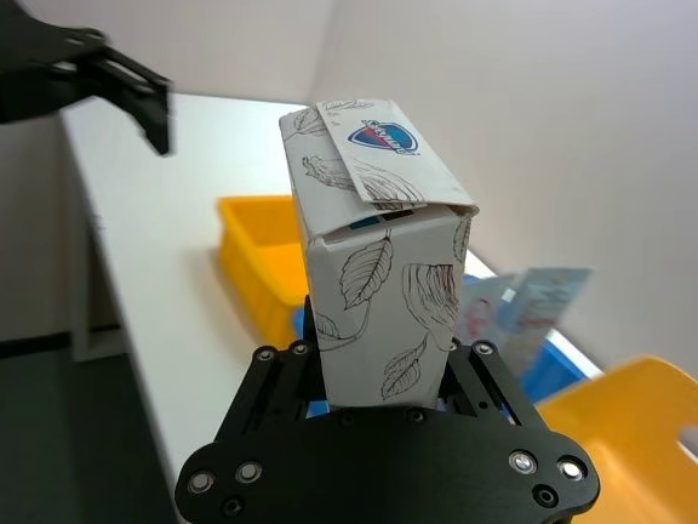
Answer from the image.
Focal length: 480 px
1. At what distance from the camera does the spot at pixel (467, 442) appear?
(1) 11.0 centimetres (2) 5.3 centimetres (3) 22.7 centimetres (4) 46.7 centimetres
1
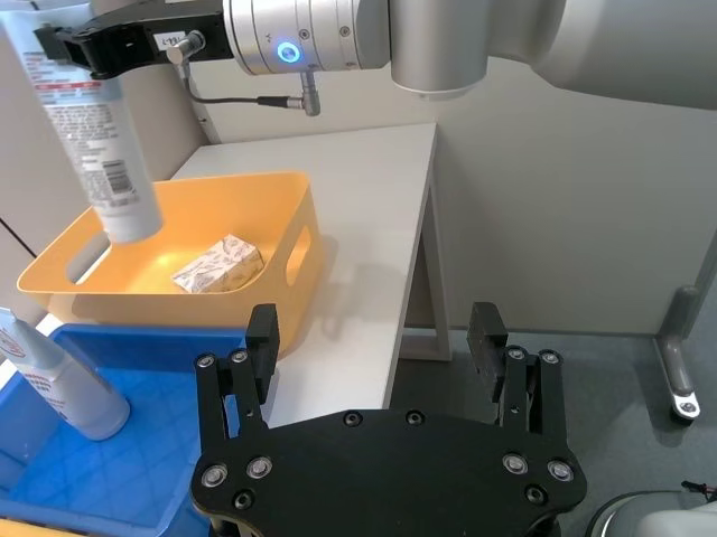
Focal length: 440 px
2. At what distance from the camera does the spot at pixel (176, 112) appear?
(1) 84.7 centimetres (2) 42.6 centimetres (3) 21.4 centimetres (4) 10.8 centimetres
1
